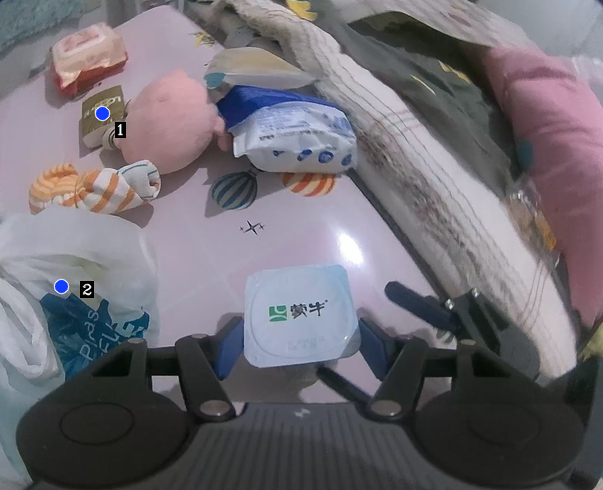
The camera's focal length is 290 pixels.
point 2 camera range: 0.105 meters.
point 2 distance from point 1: 0.216 meters.
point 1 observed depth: 0.225 meters.
